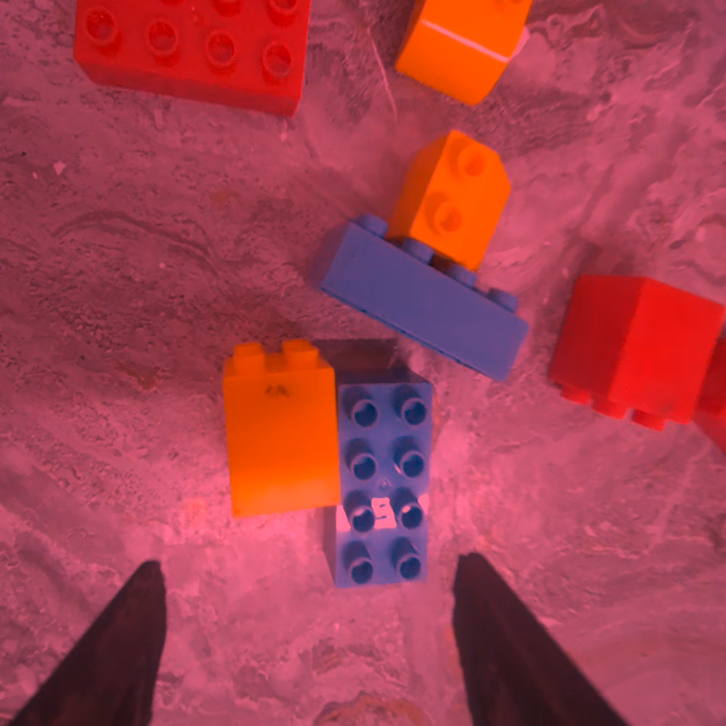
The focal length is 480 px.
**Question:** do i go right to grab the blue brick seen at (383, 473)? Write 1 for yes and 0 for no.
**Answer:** 1

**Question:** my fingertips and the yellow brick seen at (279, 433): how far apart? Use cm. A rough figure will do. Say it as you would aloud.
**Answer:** five centimetres

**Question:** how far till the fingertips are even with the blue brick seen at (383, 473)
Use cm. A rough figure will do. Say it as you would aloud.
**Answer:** six centimetres

